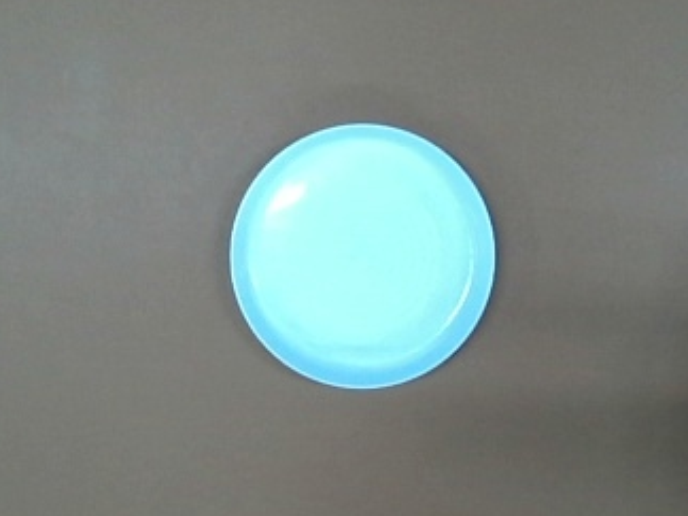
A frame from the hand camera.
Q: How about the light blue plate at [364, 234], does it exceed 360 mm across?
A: nope
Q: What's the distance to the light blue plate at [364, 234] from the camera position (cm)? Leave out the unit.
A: 59.0
